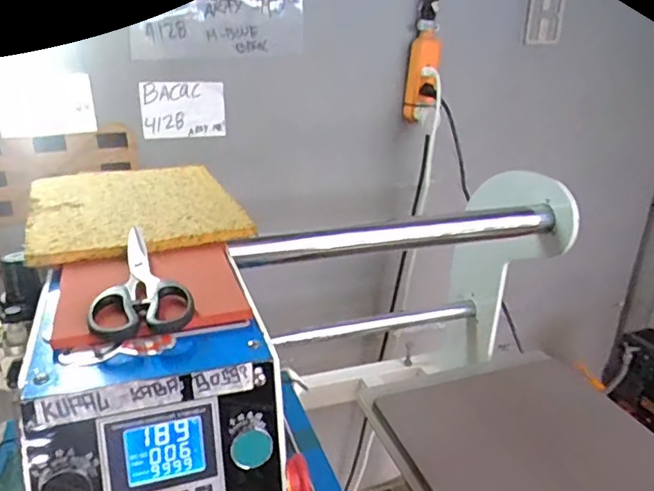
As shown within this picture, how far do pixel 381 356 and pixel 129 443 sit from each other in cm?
110.7

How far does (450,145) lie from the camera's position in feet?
3.683

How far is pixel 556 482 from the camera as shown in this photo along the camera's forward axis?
0.970 metres

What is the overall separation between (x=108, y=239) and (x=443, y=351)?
0.890 meters

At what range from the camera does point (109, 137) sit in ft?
3.310

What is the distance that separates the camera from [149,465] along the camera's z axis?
335 mm

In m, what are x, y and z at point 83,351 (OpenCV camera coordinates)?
(-0.160, 0.070, 0.354)

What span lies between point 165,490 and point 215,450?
0.038 metres

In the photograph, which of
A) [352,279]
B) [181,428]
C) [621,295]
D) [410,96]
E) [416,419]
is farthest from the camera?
[621,295]

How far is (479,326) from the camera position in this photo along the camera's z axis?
114.1 centimetres

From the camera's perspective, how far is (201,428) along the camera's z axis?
34.2 centimetres

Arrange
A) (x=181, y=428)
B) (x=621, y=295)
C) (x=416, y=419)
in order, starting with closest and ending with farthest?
(x=181, y=428) < (x=416, y=419) < (x=621, y=295)

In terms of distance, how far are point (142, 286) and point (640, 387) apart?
1.319 metres

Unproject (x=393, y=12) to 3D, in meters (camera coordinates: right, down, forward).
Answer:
(0.136, -0.479, 1.113)

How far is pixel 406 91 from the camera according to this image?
46.25 inches

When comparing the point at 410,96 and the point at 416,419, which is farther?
the point at 410,96

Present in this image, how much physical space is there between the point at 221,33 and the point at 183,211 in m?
0.570

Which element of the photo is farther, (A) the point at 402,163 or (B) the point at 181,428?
(A) the point at 402,163

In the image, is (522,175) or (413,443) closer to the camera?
(522,175)

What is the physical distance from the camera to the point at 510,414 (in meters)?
1.001

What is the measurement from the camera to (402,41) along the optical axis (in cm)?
113.2

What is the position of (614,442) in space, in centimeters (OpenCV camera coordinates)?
(49.6, 34.0, 93.2)

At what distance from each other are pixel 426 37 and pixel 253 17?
14.11 inches
